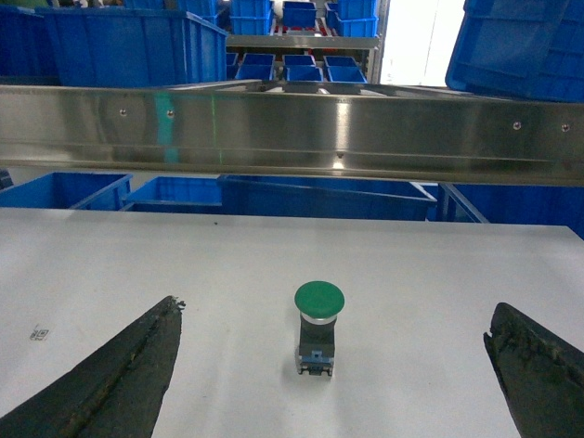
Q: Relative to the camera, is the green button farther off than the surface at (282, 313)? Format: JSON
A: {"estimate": false}
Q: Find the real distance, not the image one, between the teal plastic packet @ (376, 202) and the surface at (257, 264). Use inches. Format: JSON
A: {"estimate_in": null}
